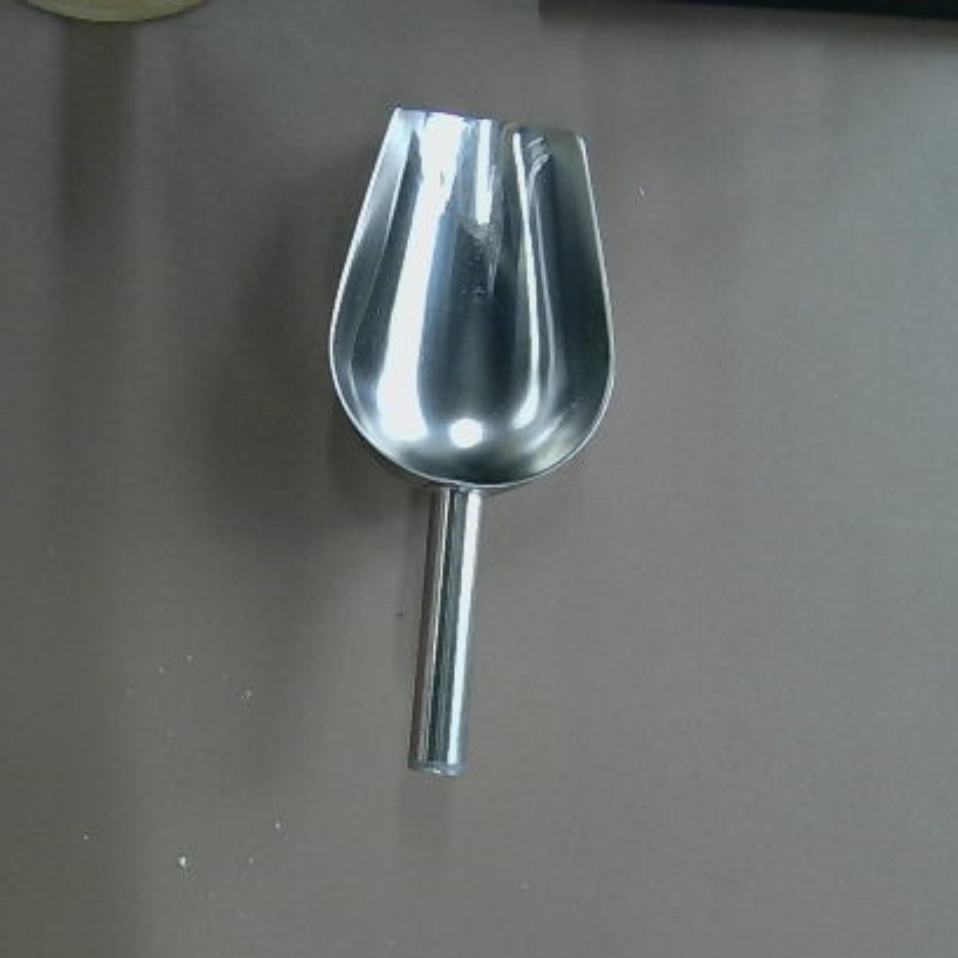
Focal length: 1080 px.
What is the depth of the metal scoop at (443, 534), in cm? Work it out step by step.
True size ≈ 22.8 cm
Opposite edges: (409, 758), (507, 124)
Size in the image = √((507 − 409)² + (758 − 124)²) = 642 px
Depth = focal length × true size ÷ size in the image = 1080 × 22.8 ÷ 642 = 38.4 cm
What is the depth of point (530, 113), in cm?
40.4
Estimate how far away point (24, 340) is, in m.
0.394
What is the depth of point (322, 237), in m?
0.400
